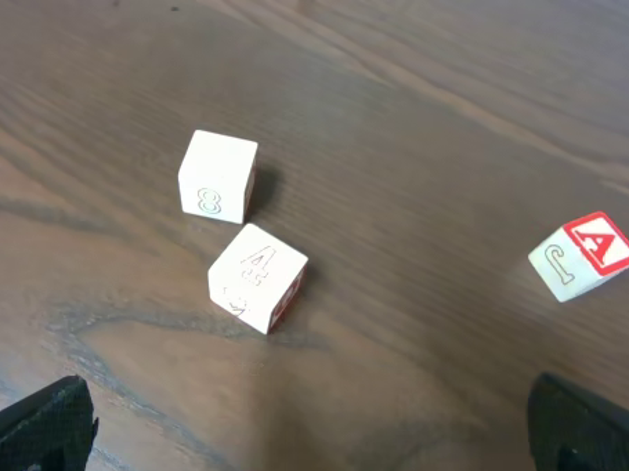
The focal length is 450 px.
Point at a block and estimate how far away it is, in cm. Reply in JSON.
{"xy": [584, 254], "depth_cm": 20.8}
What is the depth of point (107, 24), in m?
0.283
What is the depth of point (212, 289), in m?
0.187
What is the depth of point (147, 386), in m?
0.178
